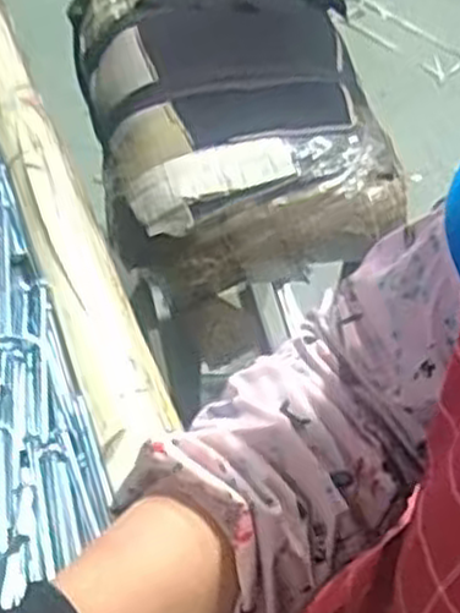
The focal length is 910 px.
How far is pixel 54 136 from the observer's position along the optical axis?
0.619m

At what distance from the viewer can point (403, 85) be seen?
71.03 inches

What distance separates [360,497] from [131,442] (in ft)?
0.427

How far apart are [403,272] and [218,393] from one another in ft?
3.201

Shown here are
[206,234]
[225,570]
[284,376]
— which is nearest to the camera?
[225,570]

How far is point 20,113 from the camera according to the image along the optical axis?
60.9cm

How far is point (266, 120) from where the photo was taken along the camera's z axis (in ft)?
2.929

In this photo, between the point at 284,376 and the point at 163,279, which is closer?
the point at 284,376

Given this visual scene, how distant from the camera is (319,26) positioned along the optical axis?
1025 mm

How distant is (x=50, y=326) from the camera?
508mm

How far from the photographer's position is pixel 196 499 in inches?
13.95

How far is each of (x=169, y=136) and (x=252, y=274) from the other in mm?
156

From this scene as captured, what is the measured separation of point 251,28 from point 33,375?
2.093ft

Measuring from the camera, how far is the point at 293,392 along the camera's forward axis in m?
0.380

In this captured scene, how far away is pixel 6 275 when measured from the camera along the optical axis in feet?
1.782

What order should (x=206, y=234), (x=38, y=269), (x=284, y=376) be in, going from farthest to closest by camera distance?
(x=206, y=234)
(x=38, y=269)
(x=284, y=376)

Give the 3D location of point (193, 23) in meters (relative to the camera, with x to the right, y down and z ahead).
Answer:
(-0.038, -0.303, 1.007)

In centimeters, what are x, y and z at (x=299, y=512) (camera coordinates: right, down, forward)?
(2.8, 8.3, 36.0)

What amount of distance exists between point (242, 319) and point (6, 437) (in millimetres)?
532

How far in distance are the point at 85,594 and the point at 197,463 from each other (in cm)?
6.5

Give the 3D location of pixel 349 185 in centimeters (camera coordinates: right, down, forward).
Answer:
(11.4, -11.3, 86.7)
